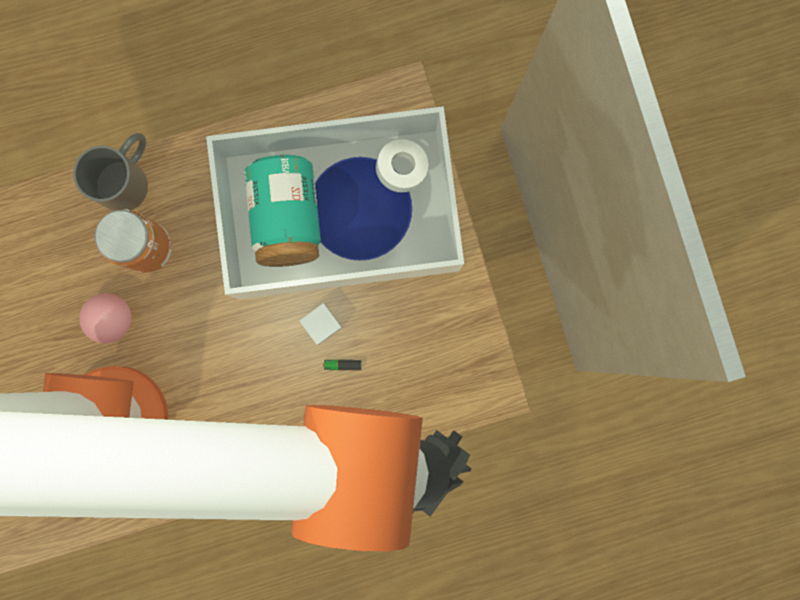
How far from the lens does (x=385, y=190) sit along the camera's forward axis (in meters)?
1.486

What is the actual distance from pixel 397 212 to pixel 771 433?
1.152 m

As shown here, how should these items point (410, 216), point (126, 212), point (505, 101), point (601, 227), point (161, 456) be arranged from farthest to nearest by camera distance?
1. point (505, 101)
2. point (601, 227)
3. point (410, 216)
4. point (126, 212)
5. point (161, 456)

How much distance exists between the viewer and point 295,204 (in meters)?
1.373

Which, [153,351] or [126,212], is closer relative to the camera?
[126,212]

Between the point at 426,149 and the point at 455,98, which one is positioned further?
the point at 455,98

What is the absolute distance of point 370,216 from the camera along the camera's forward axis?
1491mm

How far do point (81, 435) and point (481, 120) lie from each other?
5.117 feet

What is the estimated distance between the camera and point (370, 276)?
1384 millimetres

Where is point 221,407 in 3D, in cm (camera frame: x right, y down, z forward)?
(-24.0, 14.5, 148.4)

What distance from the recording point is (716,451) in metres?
2.249

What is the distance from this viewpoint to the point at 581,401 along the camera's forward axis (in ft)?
7.394

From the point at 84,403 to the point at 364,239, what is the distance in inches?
17.22

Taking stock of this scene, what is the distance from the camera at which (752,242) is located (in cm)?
227.1

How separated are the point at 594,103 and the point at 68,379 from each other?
74.3 cm

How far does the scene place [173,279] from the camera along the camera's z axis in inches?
58.78

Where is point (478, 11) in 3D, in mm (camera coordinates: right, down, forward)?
(164, -601, 2296)
